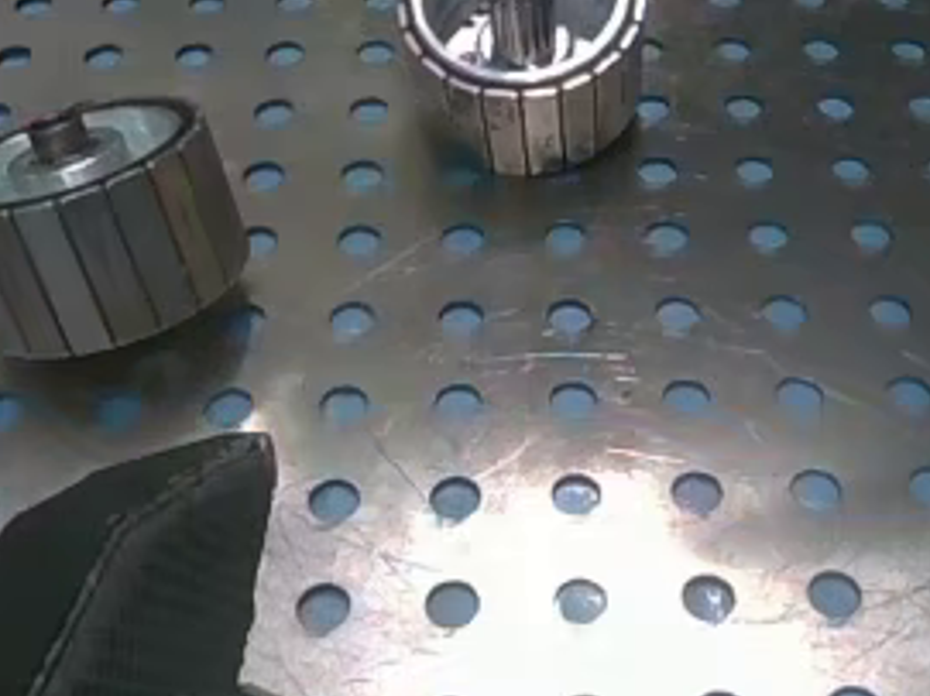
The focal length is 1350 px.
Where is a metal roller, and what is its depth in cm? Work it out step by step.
Location: (87, 228)
Opposite edges: (47, 119), (136, 342)
Size in the image = sqrt((136 - 47)^2 + (342 - 119)^2) = 240 px
Physical size: about 3.1 cm
Distance = focal length * physical size / size in the image = 1350 * 3.1 / 240 = 17.4 cm
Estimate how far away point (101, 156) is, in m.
0.175
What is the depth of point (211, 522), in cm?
9.1
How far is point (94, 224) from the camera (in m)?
0.170
